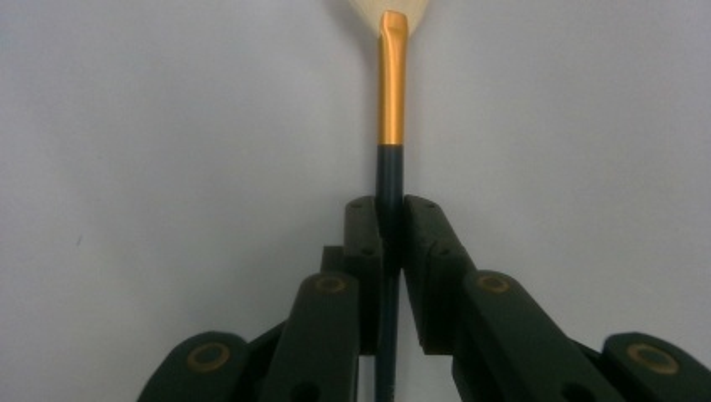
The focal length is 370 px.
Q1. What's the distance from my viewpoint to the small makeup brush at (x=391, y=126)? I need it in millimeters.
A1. 87 millimetres

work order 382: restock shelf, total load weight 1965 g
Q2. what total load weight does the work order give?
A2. 1965 g

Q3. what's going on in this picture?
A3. a black gripper is holding a brush with a dark handle, a gold-coloured metal collar and pale bristles over a plain light surface.

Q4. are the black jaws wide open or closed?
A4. closed on a thin handle

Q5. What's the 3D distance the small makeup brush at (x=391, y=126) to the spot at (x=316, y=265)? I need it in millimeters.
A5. 50 millimetres

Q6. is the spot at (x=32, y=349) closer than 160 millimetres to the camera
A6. Yes

